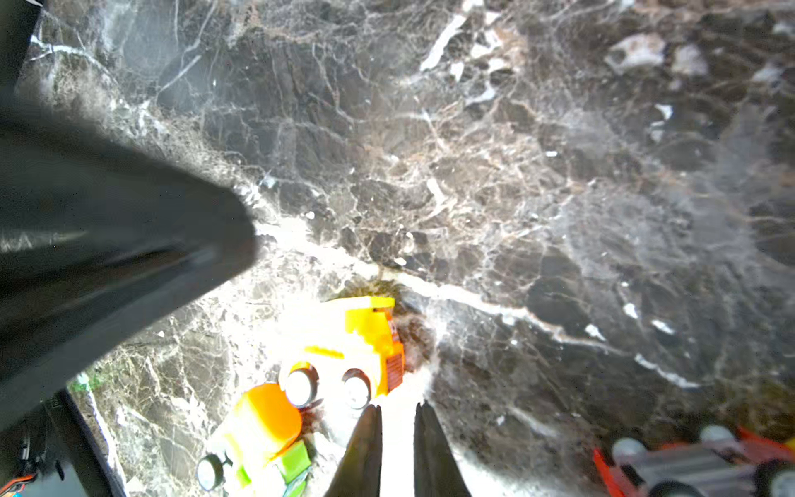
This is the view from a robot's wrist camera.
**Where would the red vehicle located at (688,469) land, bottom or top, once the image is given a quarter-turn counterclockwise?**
Top.

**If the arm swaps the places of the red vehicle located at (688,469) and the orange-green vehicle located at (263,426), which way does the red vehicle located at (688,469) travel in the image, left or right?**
Left.

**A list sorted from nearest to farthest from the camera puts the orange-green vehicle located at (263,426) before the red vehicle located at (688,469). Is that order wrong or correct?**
Wrong.

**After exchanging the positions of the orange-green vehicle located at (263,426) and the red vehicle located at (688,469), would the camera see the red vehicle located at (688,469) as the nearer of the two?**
No.

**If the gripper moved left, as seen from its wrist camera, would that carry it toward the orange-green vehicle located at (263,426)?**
Yes.

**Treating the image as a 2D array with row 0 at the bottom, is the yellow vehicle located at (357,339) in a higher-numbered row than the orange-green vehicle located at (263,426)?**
Yes.

